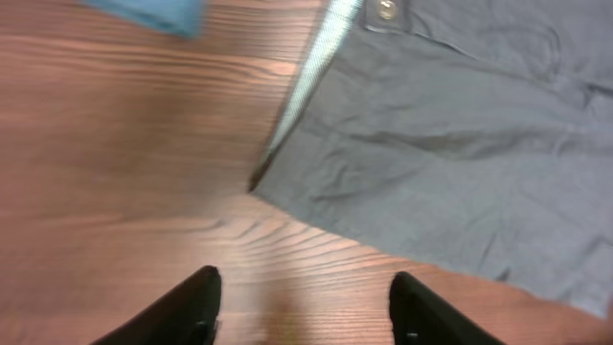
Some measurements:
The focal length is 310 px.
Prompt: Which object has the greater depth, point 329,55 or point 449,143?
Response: Point 449,143

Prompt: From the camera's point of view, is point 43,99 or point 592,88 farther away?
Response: Point 592,88

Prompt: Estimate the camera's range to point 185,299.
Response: 7.0 centimetres

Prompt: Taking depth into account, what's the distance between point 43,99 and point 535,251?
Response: 55.9 centimetres

